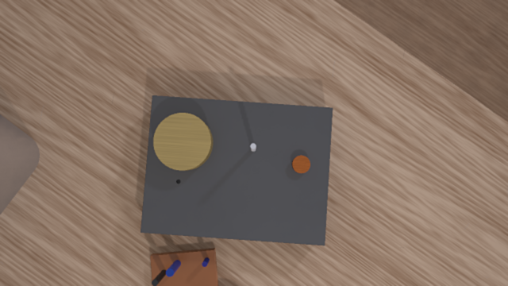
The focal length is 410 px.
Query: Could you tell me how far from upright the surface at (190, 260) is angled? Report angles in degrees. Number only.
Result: 90
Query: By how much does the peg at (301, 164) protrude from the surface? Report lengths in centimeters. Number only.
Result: 0.6
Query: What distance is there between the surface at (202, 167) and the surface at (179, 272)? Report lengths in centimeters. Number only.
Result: 10.9
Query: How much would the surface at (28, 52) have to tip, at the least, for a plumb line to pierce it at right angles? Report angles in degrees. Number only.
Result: 0
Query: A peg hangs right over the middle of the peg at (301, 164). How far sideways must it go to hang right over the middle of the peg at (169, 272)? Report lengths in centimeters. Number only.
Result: 15.5
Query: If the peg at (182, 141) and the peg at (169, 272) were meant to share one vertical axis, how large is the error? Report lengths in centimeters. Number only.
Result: 11.9
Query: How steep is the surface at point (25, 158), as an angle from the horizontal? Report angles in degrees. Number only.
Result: 90
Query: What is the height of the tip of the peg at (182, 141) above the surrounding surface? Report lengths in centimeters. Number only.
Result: 1.8
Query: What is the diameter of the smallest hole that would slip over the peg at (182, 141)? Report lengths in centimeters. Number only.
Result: 5.2
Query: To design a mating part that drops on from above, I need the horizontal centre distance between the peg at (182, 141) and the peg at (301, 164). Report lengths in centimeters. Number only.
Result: 11.1
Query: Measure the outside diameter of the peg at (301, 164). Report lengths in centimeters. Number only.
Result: 1.7
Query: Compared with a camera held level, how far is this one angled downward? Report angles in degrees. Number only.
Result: 86
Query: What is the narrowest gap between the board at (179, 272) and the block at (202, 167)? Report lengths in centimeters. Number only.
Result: 1.6
